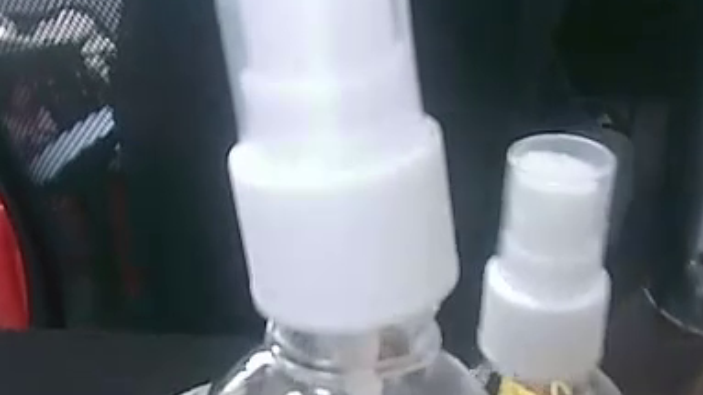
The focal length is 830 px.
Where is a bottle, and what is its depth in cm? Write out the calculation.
Position in the image: (544, 289)
Endpoints: (482, 299), (609, 292)
Size in the image = √((609 - 482)² + (299 - 292)²) = 127 px
Actual size ≈ 2.2 cm
Distance from the camera = focal length × actual size / size in the image = 830 × 2.2 / 127 = 14.4 cm
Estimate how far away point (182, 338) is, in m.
0.359
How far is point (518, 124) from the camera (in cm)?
46.0
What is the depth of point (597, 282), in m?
0.144
